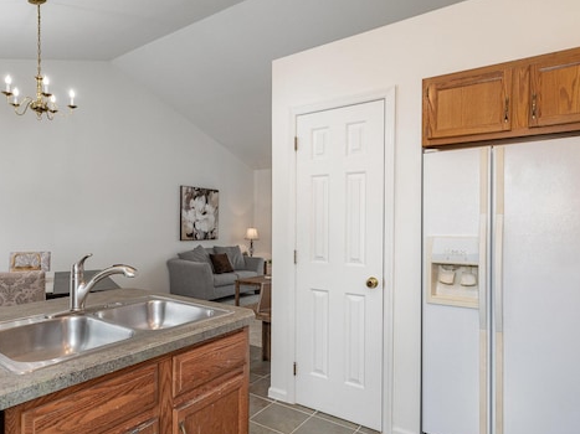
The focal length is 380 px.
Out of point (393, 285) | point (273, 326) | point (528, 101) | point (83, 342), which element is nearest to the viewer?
point (83, 342)

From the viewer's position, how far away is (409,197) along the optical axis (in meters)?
2.43

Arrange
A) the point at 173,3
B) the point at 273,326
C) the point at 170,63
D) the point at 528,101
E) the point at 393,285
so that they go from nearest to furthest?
the point at 528,101
the point at 393,285
the point at 273,326
the point at 173,3
the point at 170,63

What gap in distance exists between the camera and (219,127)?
6.59 metres

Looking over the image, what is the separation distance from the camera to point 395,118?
249 centimetres

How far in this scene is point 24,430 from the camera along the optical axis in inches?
34.9

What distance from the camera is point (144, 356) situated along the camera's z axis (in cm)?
116

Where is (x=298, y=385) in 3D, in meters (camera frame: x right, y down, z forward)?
(0.06, 1.22, 2.81)

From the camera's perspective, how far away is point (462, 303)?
7.17ft

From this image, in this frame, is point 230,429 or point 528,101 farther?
point 528,101

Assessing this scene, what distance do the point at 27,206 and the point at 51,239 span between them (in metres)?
0.50

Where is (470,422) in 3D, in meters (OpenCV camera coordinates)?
(0.96, 1.10, 2.16)

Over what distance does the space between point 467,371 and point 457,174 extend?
1.07 m

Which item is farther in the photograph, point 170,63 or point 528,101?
point 170,63

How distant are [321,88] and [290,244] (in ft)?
3.77

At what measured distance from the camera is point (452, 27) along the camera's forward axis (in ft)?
7.65

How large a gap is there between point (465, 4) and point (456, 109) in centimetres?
63

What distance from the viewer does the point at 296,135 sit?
288 cm

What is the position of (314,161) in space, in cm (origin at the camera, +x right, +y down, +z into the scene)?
(17, -39, 278)

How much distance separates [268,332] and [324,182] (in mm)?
1728

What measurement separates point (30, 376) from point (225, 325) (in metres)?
0.71

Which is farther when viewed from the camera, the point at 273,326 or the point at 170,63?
the point at 170,63

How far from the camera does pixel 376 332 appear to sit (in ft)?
8.24
